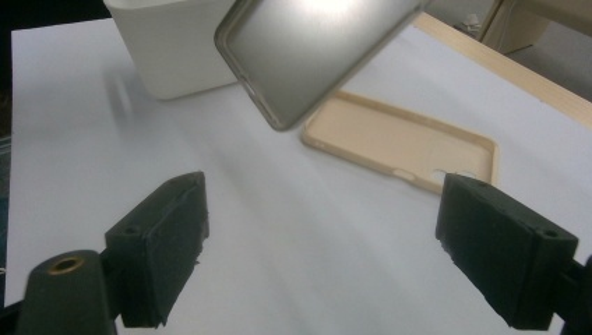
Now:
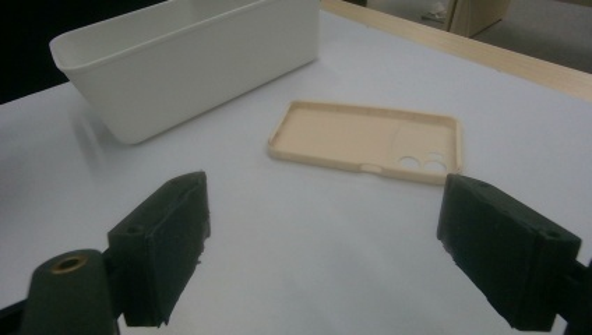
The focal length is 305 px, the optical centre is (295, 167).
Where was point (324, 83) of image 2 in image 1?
[365, 76]
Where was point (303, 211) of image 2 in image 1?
[330, 204]
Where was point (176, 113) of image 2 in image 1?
[212, 77]
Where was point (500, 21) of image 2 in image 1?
[531, 47]
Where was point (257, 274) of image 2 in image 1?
[278, 258]
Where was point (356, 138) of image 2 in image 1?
[392, 141]
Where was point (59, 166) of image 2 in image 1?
[83, 107]
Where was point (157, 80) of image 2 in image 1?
[201, 39]
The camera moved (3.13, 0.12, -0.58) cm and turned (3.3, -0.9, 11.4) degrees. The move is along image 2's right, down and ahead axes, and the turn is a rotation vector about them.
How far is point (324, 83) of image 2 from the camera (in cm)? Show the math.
In image 1: (365, 76)
Lens distortion: small
Corrected for the turn = (365, 76) rotated by (-3.3, 0.9, -11.4) degrees = (351, 82)
Shift in x = 351 - 324 = 27 px
Pixels from centre = 351 - 295 = 56 px
Depth = (focal length * move right - pixels from centre * move ahead) / shift = (305 * 3.13 - 56 * (-0.58)) / 27 = (954.65 - (-32.48)) / 27 = 987.13 / 27 = 36.6 cm
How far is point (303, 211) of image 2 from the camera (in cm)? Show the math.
In image 1: (330, 204)
Lens distortion: small
Corrected for the turn = (330, 204) rotated by (-3.3, 0.9, -11.4) degrees = (344, 214)
Shift in x = 344 - 303 = 41 px
Pixels from centre = 344 - 295 = 49 px
Depth = (focal length * move right - pixels from centre * move ahead) / shift = (305 * 3.13 - 49 * (-0.58)) / 41 = (954.65 - (-28.42)) / 41 = 983.07 / 41 = 24.0 cm
